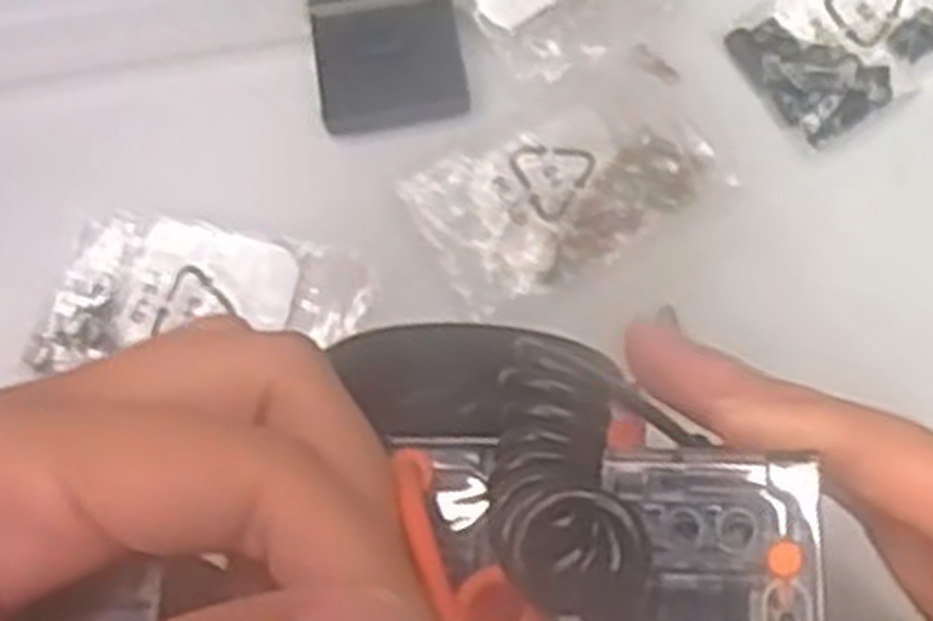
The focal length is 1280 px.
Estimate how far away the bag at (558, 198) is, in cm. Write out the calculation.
Opposite edges: (436, 264), (696, 134)
True span ≈ 7.1 cm
Apparent span = sqrt((696 - 436)^2 + (264 - 134)^2) = 291 px
Distance = focal length * true span / apparent span = 1280 * 7.1 / 291 = 31.2 cm
